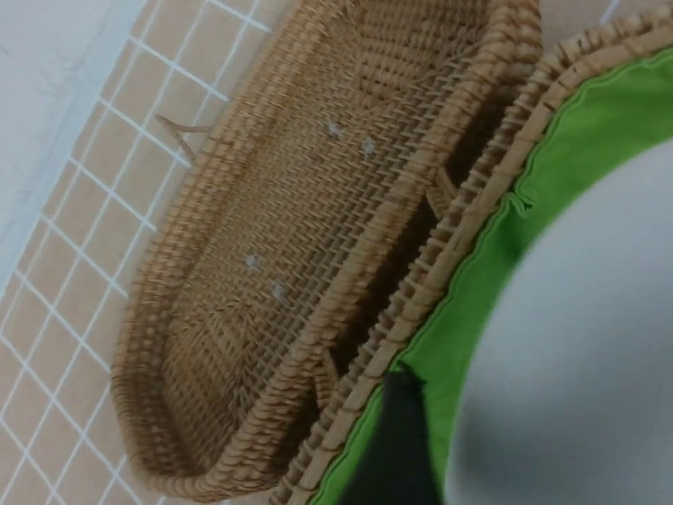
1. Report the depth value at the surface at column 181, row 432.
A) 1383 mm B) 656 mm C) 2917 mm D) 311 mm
D
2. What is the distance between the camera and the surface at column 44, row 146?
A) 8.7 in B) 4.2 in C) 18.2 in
C
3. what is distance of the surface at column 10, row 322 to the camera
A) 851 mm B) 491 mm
B
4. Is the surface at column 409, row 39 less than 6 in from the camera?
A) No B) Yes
A
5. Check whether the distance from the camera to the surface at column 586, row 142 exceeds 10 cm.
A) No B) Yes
B
